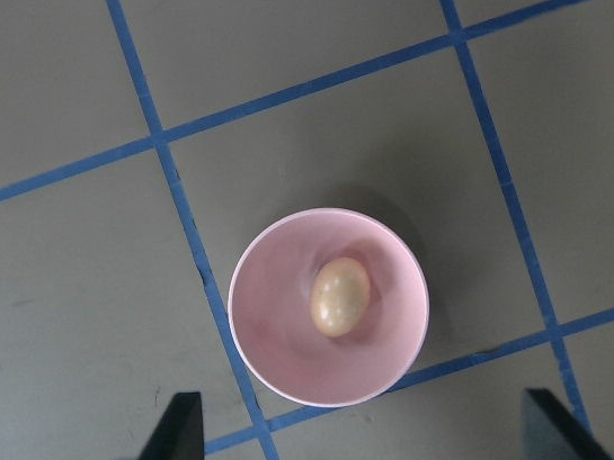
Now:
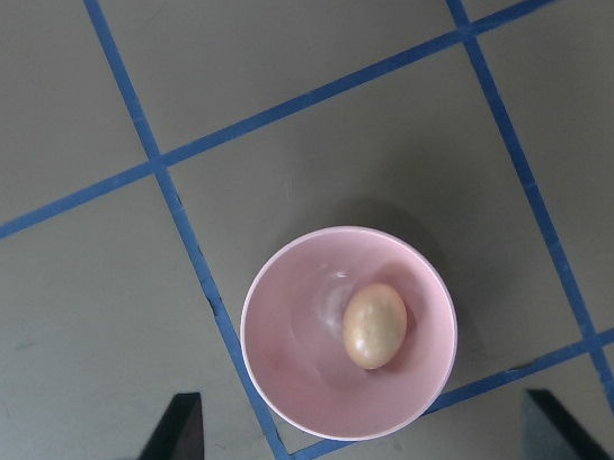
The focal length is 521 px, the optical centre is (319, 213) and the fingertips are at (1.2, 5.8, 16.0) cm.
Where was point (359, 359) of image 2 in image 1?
[324, 328]
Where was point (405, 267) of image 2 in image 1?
[377, 244]
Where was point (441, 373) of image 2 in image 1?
[408, 347]
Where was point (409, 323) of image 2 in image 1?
[372, 296]
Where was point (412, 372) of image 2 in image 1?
[381, 346]
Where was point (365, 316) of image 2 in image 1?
[331, 288]
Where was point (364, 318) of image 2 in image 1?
[330, 290]
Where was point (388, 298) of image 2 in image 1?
[353, 271]
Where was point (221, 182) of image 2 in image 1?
[218, 161]
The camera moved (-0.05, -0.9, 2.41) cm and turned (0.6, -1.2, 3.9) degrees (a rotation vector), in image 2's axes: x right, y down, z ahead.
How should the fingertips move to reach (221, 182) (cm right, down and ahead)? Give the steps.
Match in image 1: (218, 161)
Lens distortion: small
Without the rotation = (218, 161) rotated by (-0.6, 1.2, -3.9) degrees = (226, 173)
Disparity in y = 173 - 182 = -9 px, too small to triangulate
Depth by eye: about 37.6 cm
Right of the camera = (x - centre x) * depth / focal length = (221 - 319) * 37.6 / 521 = -7.1 cm
Down from the camera = (y - centre y) * depth / focal length = (182 - 213) * 37.6 / 521 = -2.2 cm
From the fingertips = (right, down, depth) - fingertips = (-7.1, -2.2, 37.6) - (1.2, 5.8, 16.0) = (-8.3, -8.0, 21.6) cm
Would the fingertips close on that exact spot? no
